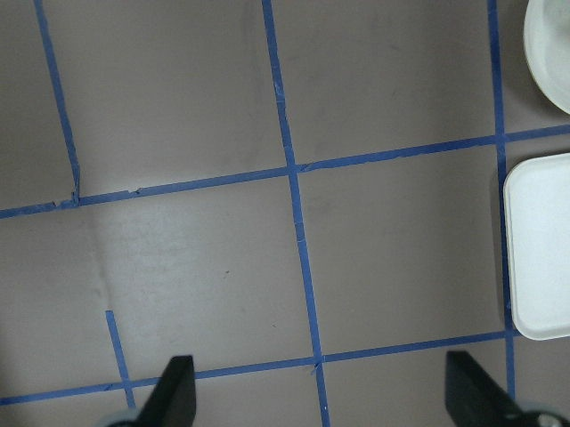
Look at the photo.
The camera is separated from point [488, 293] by 50.2 centimetres.
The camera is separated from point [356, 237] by 49.1 centimetres.
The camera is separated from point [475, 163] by 47.4 centimetres.
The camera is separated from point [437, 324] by 51.0 centimetres.
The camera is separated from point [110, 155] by 47.3 centimetres.
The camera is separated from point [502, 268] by 49.6 centimetres.
